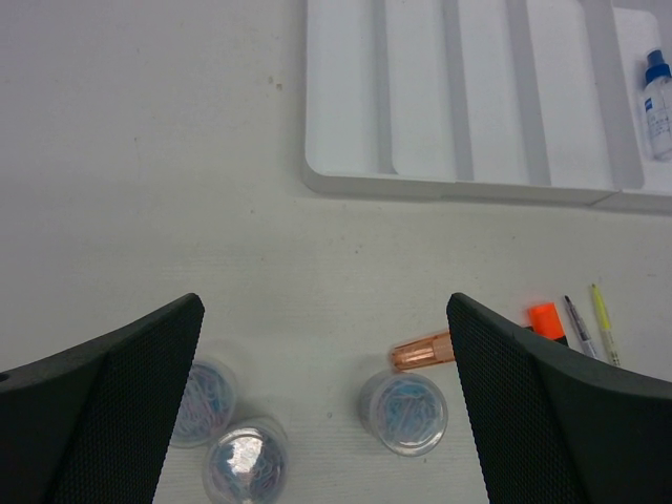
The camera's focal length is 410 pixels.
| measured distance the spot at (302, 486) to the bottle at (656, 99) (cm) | 54.4 |
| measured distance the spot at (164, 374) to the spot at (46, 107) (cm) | 35.9 |
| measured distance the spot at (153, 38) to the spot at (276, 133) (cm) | 15.1 |
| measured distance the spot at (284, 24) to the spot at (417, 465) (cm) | 43.9 |
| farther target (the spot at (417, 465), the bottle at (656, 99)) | bottle at (656, 99) |
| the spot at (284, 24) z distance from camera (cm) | 41.6 |
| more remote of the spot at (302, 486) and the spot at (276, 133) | spot at (276, 133) |
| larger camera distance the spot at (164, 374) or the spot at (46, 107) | spot at (46, 107) |
